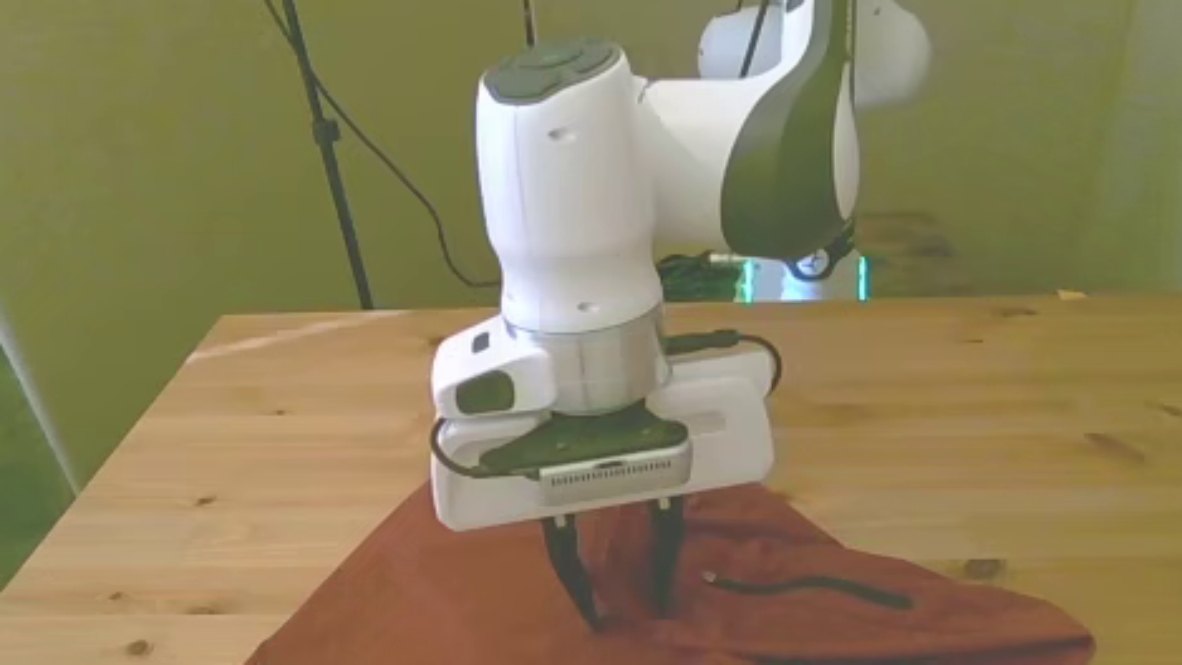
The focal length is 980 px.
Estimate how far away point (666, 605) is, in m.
0.622
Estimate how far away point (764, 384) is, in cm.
57.0
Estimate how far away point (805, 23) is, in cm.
54.2
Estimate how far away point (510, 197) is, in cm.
47.0
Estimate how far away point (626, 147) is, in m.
0.470
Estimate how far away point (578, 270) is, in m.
0.482
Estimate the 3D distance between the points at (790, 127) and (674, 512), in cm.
23.7
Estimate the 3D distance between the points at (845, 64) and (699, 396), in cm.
20.4
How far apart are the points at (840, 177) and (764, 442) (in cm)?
15.8
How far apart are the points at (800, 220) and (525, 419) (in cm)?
18.0
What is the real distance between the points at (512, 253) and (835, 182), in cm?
17.0
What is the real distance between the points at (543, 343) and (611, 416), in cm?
6.0
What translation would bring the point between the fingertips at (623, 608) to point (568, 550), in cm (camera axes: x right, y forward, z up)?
-3.2, -4.0, 4.5
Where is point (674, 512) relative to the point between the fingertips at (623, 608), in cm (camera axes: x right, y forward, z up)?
3.2, -4.1, 6.7
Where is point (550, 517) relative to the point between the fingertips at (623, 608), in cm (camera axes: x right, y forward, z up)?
-4.1, -5.2, 6.6
